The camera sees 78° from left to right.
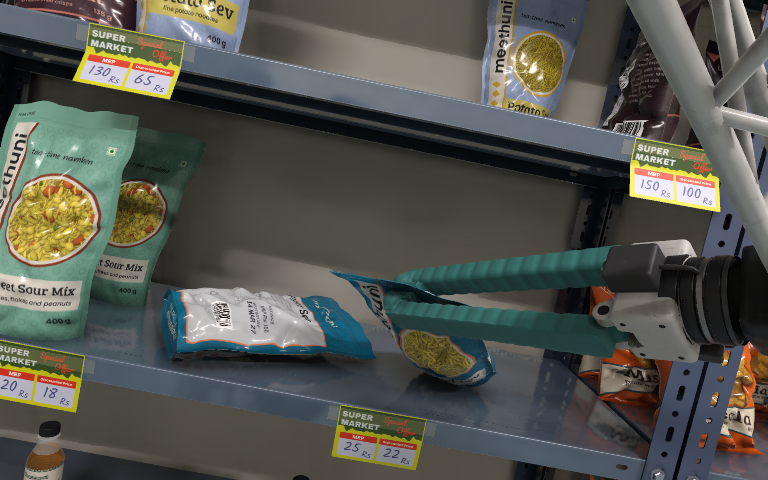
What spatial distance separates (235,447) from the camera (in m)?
1.05

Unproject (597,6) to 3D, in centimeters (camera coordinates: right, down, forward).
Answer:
(43.4, -47.5, 96.6)

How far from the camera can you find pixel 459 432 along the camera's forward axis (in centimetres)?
62.3

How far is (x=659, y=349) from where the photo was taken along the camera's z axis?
0.36 meters

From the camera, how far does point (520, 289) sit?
49.2cm

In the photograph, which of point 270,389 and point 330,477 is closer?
point 270,389

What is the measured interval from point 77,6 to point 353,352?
650 millimetres

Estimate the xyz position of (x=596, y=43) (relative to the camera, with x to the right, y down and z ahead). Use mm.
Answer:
(435, -402, 973)

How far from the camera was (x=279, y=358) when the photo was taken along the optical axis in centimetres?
72.3

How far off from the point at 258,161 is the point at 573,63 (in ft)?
2.23

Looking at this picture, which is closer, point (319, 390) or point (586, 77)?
point (319, 390)

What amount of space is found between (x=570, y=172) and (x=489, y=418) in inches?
21.92

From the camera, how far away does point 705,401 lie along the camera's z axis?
2.033 ft

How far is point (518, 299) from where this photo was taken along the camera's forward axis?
1025 millimetres

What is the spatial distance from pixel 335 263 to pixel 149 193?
0.38 meters

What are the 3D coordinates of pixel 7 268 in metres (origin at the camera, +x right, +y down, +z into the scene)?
(-0.477, 0.036, 0.602)

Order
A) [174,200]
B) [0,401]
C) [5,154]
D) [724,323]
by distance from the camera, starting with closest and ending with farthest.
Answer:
[724,323] < [5,154] < [174,200] < [0,401]

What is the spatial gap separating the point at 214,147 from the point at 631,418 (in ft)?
3.01

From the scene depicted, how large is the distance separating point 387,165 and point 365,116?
0.818 ft

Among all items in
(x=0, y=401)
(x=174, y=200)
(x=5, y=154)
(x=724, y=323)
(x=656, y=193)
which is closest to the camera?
(x=724, y=323)

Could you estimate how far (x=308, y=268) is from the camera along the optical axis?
3.324ft

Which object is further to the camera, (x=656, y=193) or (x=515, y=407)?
(x=515, y=407)

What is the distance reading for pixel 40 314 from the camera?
2.010 feet
